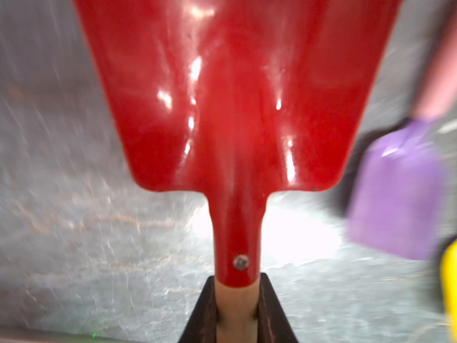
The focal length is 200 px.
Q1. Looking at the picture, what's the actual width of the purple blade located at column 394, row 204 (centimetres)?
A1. 7.1 cm

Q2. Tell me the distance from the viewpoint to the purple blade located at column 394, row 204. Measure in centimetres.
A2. 15.7 cm

